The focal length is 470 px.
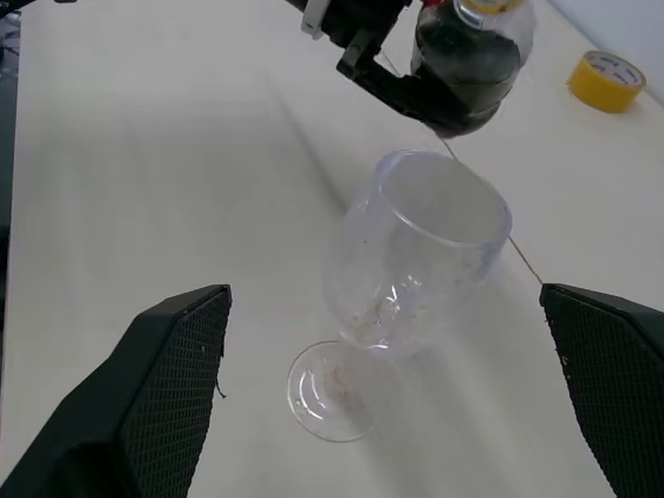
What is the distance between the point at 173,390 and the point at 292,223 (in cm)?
31.5

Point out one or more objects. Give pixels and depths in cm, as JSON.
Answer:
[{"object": "drink", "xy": [463, 72], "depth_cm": 25.1}]

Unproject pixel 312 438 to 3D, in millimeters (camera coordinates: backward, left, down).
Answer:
(-285, 12, 117)

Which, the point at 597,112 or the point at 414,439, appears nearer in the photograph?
the point at 414,439

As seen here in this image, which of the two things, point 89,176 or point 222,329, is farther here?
point 89,176

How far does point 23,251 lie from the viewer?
0.321 m

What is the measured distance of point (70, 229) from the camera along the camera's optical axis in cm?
33.9

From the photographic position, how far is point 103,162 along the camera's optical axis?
38.4cm

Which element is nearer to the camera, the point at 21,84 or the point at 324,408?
the point at 324,408

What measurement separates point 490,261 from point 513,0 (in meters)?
0.137

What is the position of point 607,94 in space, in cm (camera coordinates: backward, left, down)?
(-60.0, -36.0, -20.1)

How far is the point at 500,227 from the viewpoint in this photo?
0.197 metres

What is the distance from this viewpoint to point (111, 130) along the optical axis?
1.339 feet

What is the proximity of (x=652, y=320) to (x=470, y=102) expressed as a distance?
221mm

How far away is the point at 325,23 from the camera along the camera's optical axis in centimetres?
27.2

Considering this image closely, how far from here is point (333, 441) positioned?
28.5 cm

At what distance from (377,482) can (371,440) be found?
0.95 inches

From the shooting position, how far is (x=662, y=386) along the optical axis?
0.065 m
